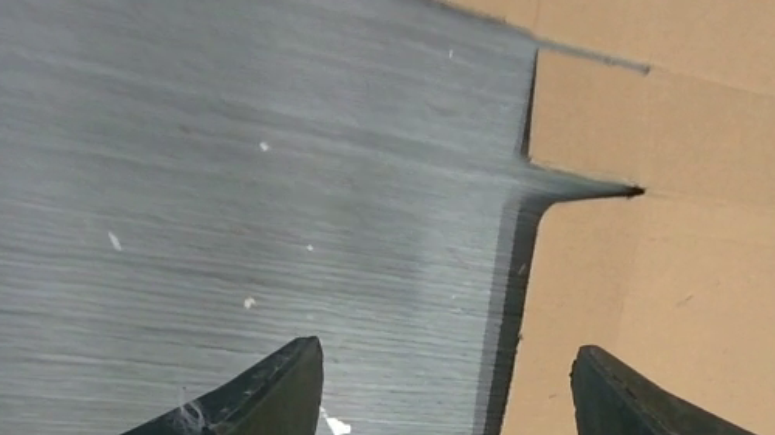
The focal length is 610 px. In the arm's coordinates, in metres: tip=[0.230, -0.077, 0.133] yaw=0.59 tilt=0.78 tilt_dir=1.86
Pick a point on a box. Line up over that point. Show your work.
Box: at (750, 75)
Where the gripper would land: (365, 277)
Offset right in the image ≈ 0.194 m
Offset up in the image ≈ 0.098 m
Image right, in the arm's axes = (cos(yaw), sin(yaw)) = (cos(0.59), sin(0.59)) = (0.831, 0.556)
Image up, in the arm's axes = (-sin(yaw), cos(yaw)) = (-0.556, 0.831)
Move = offset right × image right + offset up × image up = 0.194 × (0.831, 0.556) + 0.098 × (-0.556, 0.831) = (0.107, 0.189) m
Target = tip + move = (0.230, -0.077) + (0.107, 0.189) = (0.337, 0.112) m
Distance to move = √(0.107² + 0.189²) = 0.217 m
Lined up before moving (within 0.02 m)? 0.217 ≥ 0.02, so no
